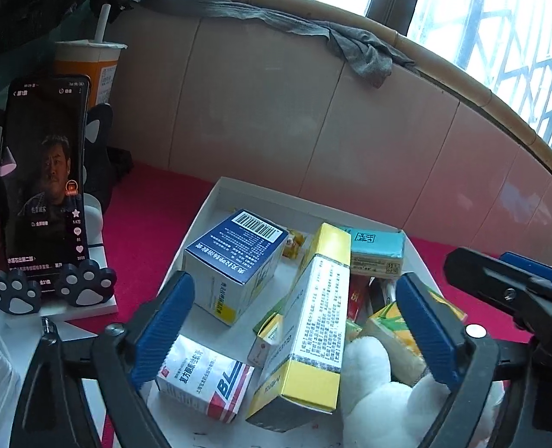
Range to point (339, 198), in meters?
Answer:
approximately 0.395 m
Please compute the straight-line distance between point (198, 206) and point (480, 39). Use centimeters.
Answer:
approximately 78.8 cm
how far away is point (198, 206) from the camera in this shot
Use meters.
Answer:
approximately 0.317 m
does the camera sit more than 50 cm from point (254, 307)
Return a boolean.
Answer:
false
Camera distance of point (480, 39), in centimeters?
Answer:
approximately 41.8 cm
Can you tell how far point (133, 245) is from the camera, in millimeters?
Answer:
approximately 229 mm
